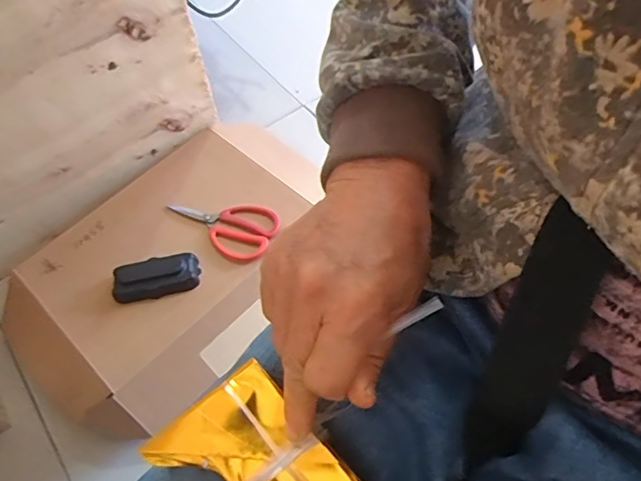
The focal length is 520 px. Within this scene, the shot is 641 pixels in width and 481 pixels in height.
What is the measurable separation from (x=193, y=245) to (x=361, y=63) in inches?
18.26

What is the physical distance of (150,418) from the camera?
0.605 metres

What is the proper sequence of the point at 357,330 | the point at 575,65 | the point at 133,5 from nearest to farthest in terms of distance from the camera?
the point at 575,65 < the point at 357,330 < the point at 133,5

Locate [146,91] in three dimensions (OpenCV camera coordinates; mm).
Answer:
(-234, -200, 709)

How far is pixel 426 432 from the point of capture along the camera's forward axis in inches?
11.06

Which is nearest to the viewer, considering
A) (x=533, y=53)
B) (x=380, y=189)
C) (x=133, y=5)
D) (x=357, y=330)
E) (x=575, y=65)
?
(x=575, y=65)

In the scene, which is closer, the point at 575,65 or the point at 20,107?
the point at 575,65

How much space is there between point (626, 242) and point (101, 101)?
659 mm

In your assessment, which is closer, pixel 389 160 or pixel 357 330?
pixel 357 330

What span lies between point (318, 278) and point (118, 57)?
1.757 ft

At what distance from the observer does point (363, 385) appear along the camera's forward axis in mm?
236

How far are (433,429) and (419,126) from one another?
16.3cm

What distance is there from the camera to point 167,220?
0.736m

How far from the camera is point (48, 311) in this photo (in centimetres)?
65.2

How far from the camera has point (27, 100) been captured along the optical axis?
2.004ft

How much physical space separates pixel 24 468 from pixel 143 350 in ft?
1.037

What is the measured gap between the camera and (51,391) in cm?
62.8

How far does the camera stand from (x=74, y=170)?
0.730 meters

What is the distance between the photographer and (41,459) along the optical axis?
74.7 centimetres

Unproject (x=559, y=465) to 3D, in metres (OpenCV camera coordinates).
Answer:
(0.111, 0.105, 0.241)

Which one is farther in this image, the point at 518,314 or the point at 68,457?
the point at 68,457

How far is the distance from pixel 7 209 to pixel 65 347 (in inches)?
8.51

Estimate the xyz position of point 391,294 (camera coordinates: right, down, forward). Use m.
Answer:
(0.032, 0.024, 0.232)
